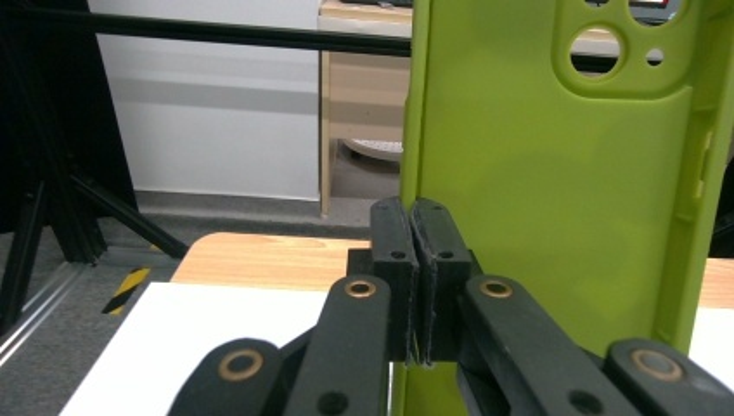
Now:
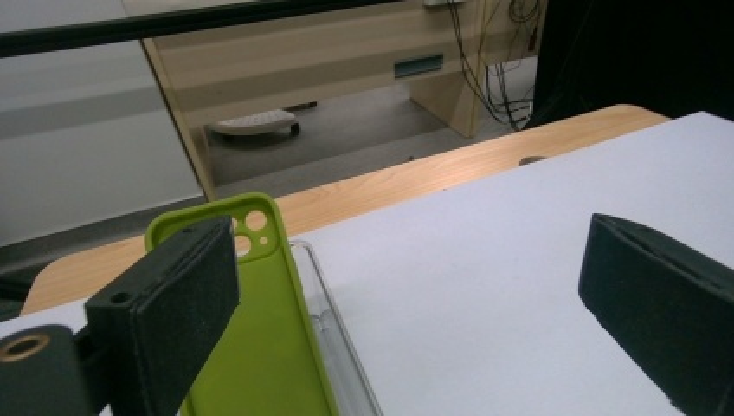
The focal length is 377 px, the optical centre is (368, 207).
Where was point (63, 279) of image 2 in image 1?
[213, 256]
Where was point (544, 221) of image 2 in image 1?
out of view
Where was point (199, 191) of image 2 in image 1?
[317, 196]
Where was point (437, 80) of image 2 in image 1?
hidden
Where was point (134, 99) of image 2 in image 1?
[294, 100]
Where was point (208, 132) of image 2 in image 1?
[340, 145]
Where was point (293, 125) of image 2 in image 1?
hidden
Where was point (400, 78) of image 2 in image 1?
hidden
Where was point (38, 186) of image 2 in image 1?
[195, 151]
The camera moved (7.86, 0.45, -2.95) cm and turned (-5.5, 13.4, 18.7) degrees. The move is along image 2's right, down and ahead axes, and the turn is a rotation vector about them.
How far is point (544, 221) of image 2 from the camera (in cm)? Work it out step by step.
Match in image 1: out of view, so can't triangulate
Depth by eye ≈ 34.9 cm
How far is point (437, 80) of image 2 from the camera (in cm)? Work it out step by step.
Match in image 1: hidden, so can't triangulate
Depth by eye ≈ 182.7 cm
